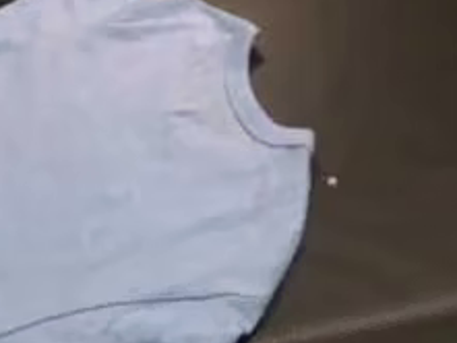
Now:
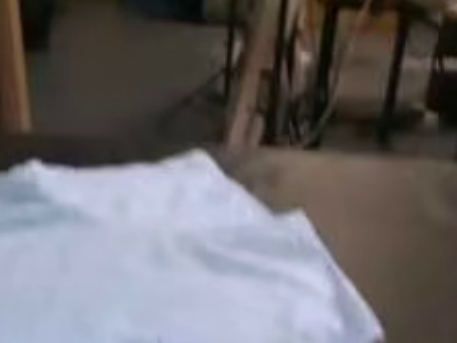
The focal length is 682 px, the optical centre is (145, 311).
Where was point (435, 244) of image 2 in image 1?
[307, 15]
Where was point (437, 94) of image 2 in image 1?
out of view
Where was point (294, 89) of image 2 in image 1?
out of view
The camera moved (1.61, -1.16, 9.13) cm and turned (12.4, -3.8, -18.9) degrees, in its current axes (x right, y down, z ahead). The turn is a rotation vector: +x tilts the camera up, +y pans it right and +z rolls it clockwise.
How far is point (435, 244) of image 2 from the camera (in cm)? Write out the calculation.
In image 1: (307, 15)
Lens distortion: small
Without the rotation = (307, 15) rotated by (-12.4, 3.8, 18.9) degrees = (405, 242)
Parallax in x = 405 - 435 = -30 px
Pixels from centre = 405 - 145 = 260 px
Depth = (focal length * move right - pixels from centre * move ahead) / parallax = (682 * 1.61 - 260 * 9.13) / (-30) = (1098.02 - 2373.8) / (-30) = -1275.78 / (-30) = 42.5 cm
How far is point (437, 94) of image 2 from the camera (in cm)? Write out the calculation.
In image 1: out of view, so can't triangulate
Depth by eye: about 336.8 cm
